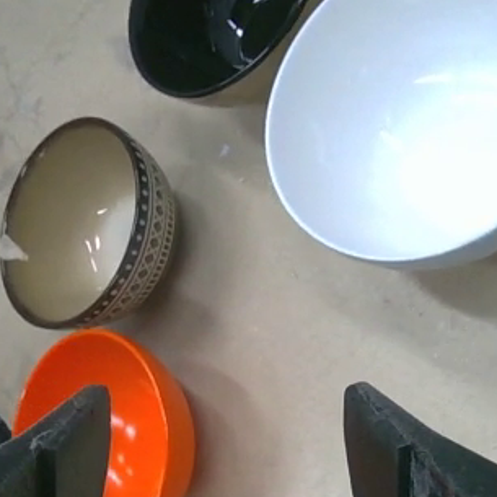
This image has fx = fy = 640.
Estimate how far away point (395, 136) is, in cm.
26.4
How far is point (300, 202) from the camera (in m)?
0.242
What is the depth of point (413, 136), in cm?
26.3
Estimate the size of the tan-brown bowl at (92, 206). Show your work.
True size ≈ 10.8 cm
Opposite edges: (84, 326), (95, 118)
Apparent size = sqrt((95 - 84)^2 + (326 - 118)^2) = 208 px
